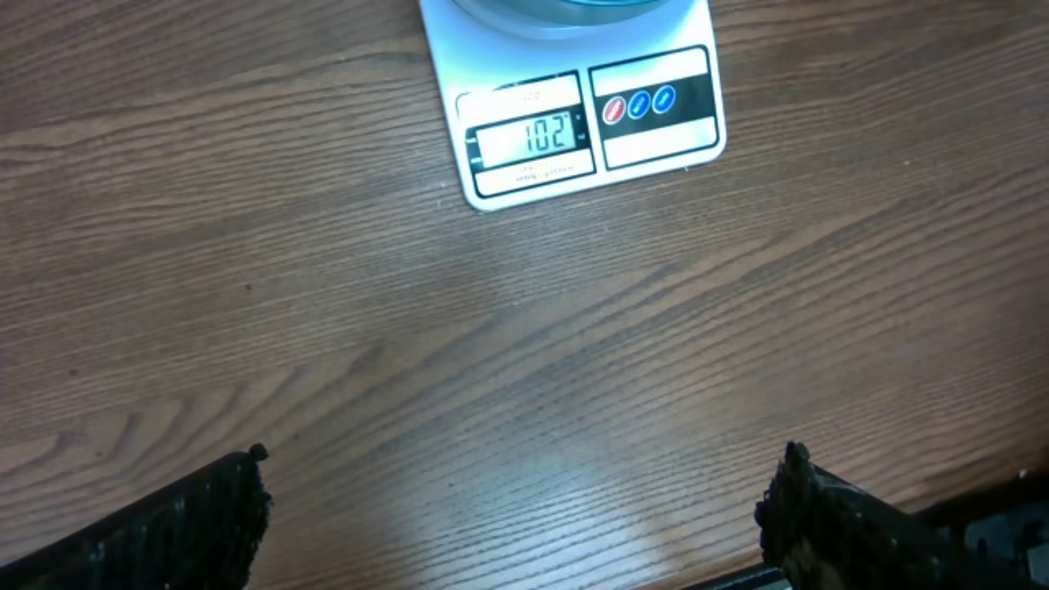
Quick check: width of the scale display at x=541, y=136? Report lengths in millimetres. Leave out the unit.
21
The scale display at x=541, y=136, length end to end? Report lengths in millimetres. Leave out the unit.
51
